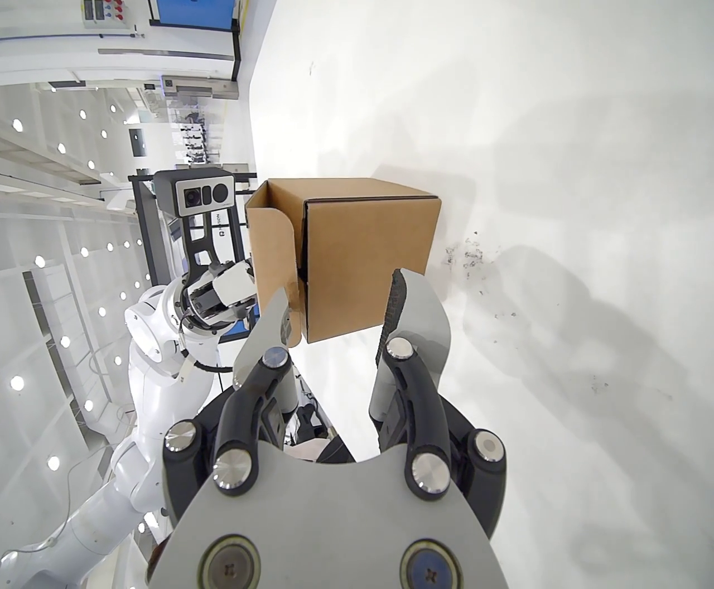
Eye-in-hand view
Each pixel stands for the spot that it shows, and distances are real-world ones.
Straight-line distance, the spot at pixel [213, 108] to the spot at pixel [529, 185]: 184 inches.
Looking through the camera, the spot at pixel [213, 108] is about 145 inches away.
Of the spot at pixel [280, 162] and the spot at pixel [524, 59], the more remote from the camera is the spot at pixel [280, 162].
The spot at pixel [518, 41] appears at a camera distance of 4 inches.
